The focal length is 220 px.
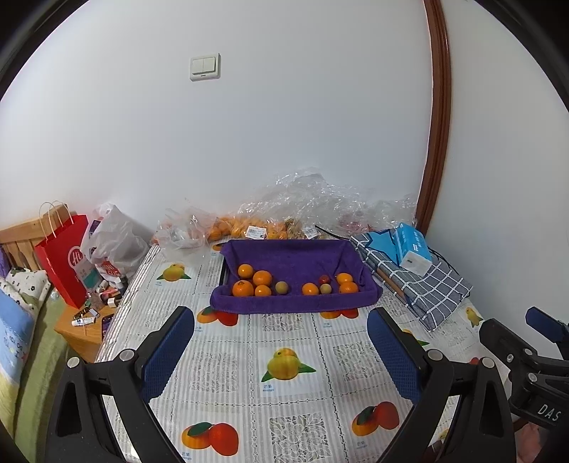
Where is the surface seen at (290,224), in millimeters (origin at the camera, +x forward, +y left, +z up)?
(655, -30, 67)

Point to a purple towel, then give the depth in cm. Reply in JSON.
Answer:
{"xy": [294, 303], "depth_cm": 40.9}

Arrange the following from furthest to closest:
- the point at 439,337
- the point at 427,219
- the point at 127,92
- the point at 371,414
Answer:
the point at 427,219 → the point at 127,92 → the point at 439,337 → the point at 371,414

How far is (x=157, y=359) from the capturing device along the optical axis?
0.224ft

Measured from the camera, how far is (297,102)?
0.536 m

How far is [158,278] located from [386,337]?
520 mm

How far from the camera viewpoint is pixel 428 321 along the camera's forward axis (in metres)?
0.363

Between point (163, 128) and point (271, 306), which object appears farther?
point (163, 128)

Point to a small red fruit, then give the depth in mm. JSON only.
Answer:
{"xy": [323, 280], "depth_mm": 471}

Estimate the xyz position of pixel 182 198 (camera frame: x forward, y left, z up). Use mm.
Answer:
(654, 323, 161)

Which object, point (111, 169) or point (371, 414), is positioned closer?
point (371, 414)

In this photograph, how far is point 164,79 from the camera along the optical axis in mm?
437

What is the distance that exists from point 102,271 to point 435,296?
103.1cm

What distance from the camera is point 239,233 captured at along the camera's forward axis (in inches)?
24.98

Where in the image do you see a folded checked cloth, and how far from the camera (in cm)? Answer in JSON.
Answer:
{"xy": [423, 285], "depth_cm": 46.4}

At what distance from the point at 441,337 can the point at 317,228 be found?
0.450m

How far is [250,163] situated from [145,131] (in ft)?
1.185

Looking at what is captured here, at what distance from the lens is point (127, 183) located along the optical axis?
1.946ft

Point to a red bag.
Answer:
(64, 259)

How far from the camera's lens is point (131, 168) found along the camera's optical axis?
0.570 m

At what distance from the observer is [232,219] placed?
0.660m

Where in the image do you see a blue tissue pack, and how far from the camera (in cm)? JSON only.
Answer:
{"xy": [412, 245], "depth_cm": 49.6}
